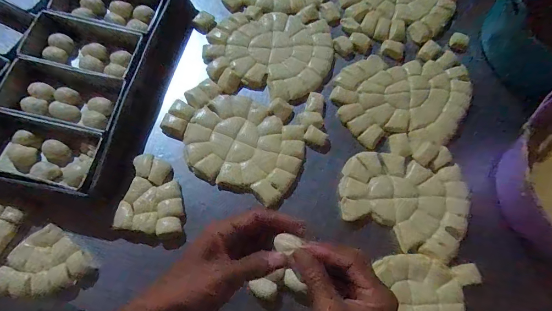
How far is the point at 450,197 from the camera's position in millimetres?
539

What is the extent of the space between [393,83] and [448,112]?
0.108m

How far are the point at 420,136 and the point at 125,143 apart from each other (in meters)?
0.507

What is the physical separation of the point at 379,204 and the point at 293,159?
159 millimetres

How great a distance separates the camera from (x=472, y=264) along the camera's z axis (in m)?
0.506

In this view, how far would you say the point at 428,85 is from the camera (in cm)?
60.9

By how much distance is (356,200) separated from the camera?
20.94 inches

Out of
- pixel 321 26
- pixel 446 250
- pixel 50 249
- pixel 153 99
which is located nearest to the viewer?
pixel 50 249

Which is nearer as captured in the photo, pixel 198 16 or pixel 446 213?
pixel 446 213

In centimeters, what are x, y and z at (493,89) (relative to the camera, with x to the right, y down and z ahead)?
(41.6, -12.5, 63.6)

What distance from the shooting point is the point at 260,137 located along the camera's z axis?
553mm

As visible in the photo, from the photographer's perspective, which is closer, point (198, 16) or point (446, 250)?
point (446, 250)

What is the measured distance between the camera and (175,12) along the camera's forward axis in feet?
1.958

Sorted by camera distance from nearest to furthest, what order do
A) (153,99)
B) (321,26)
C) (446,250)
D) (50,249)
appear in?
(50,249) < (446,250) < (153,99) < (321,26)

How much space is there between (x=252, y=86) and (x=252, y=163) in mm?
153

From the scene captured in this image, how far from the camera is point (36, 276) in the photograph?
1.449 ft

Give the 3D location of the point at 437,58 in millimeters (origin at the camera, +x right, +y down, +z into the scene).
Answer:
(310, -187, 635)

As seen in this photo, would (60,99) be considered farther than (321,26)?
No

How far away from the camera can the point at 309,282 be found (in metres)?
0.290

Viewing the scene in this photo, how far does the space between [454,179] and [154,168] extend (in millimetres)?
500

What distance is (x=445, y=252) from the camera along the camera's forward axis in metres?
0.510

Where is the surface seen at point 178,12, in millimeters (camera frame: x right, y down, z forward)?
(-185, -269, 604)

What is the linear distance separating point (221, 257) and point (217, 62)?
0.411 meters
